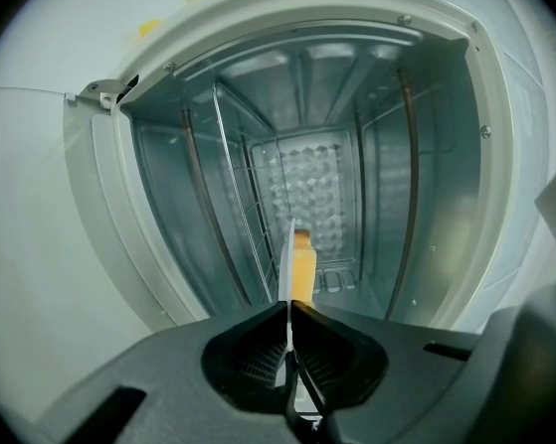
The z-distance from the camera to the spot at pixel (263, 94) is 11.1 centimeters.
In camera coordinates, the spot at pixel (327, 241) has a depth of 32.6 centimeters.
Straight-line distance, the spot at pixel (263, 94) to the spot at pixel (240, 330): 17.2 centimeters.
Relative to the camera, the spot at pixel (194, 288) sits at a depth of 12.3 centimeters.
